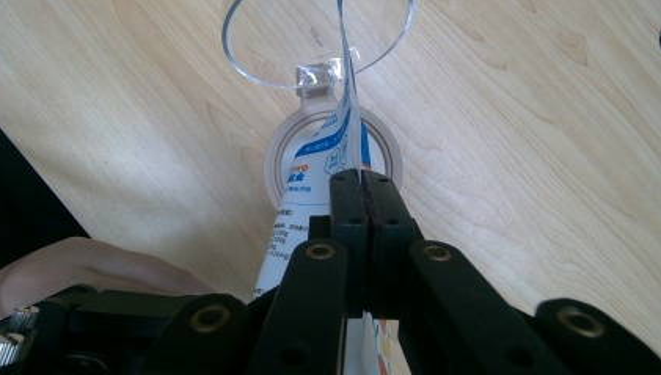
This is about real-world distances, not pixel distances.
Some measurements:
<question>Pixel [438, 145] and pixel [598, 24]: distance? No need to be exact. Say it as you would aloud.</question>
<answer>One hundred ninety millimetres</answer>
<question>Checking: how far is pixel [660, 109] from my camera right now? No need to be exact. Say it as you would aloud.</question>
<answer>Three hundred nine millimetres</answer>
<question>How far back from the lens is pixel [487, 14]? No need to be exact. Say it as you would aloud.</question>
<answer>Three hundred four millimetres</answer>
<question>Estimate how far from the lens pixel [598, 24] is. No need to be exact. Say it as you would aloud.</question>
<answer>Three hundred ten millimetres</answer>
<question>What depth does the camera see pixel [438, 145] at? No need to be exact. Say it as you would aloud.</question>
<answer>Two hundred ninety-three millimetres</answer>
